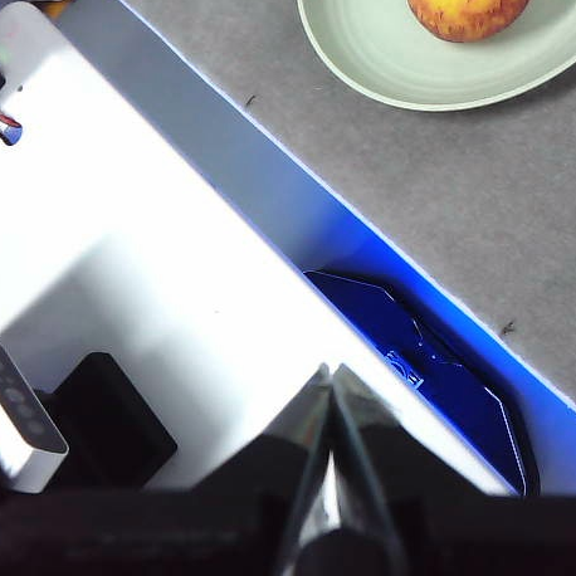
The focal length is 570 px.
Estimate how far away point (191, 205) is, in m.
0.374
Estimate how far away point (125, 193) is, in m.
0.393
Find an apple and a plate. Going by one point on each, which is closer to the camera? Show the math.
Apple: at (464, 6), depth ≈ 28.1 cm
Plate: at (364, 29), depth ≈ 35.6 cm
Comparison: 28.1 < 35.6
Closer to the camera: apple
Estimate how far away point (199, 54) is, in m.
0.394
